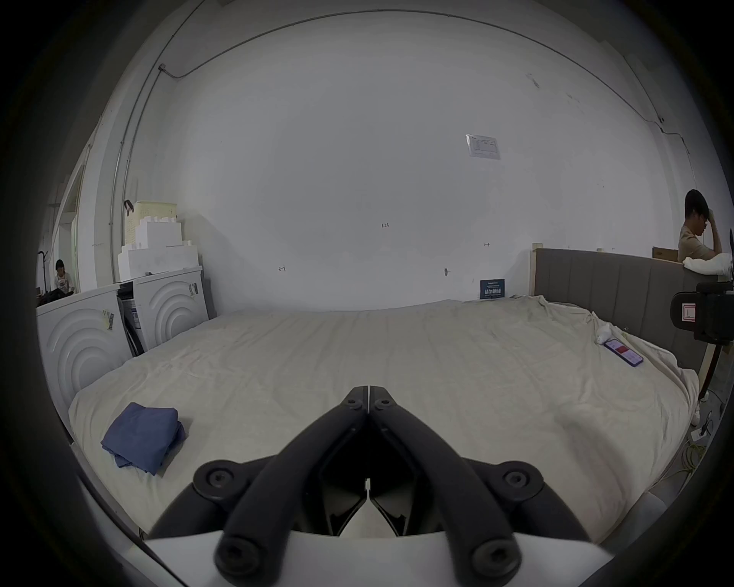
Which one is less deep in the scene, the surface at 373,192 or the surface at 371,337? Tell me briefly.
The surface at 371,337 sits closer.

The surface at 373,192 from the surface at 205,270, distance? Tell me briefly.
Approximately 131 centimetres.

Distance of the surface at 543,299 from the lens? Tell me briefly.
About 89 centimetres from the camera.

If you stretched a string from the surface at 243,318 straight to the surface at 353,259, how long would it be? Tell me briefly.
Roughly 71 centimetres in a straight line.

